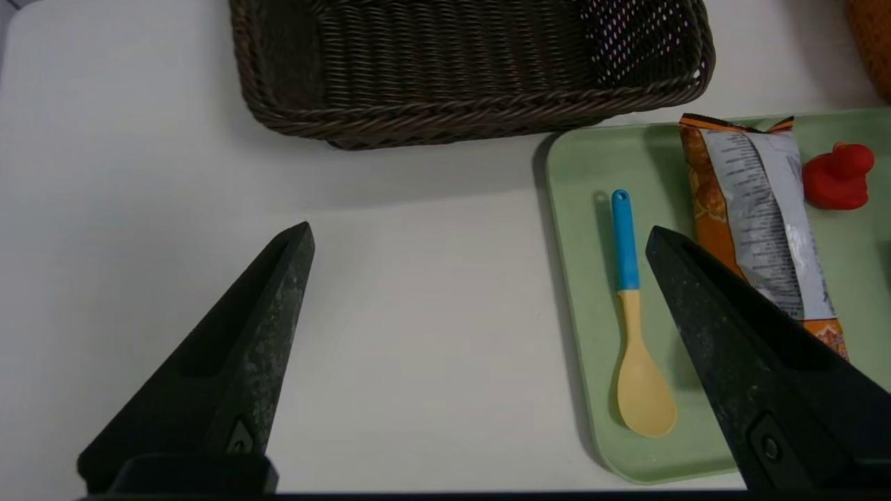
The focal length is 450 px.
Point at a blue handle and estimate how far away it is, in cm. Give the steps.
Position in the image: (623, 223)
Endpoints: (621, 190), (629, 289)
Size in pixels = √((629 − 621)² + (289 − 190)²) = 99 px
Actual size ≈ 7.8 cm
Distance = focal length × actual size ÷ size in pixels = 450 × 7.8 ÷ 99 = 35.5 cm
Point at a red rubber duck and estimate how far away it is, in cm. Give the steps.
Position in the image: (837, 171)
Endpoints: (834, 209), (841, 142)
Size in pixels = √((841 − 834)² + (209 − 142)²) = 67 px
Actual size ≈ 5.3 cm
Distance = focal length × actual size ÷ size in pixels = 450 × 5.3 ÷ 67 = 35.6 cm
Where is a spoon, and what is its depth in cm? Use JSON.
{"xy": [648, 409], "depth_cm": 31.5}
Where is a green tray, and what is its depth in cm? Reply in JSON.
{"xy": [604, 161], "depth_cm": 37.6}
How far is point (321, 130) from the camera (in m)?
0.27
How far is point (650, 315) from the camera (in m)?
0.34
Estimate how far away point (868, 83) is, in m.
0.41
